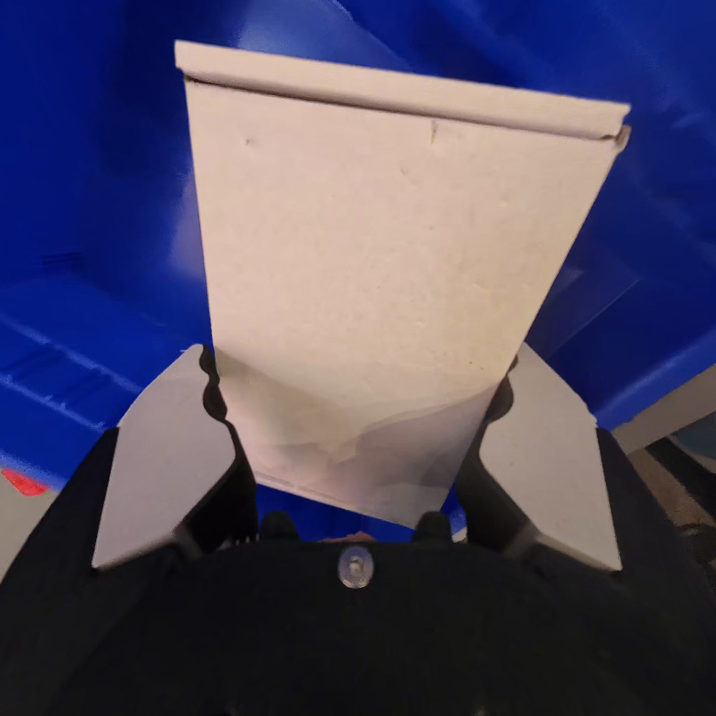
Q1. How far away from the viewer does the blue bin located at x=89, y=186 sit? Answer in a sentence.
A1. Seen from the camera, the blue bin located at x=89, y=186 lies at a depth of 15.3 cm.

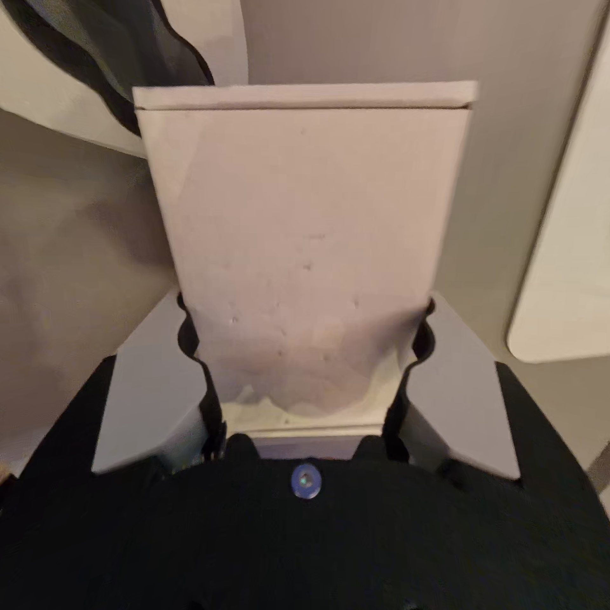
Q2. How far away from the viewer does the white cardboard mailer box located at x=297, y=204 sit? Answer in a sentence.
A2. Seen from the camera, the white cardboard mailer box located at x=297, y=204 lies at a depth of 9.0 cm.

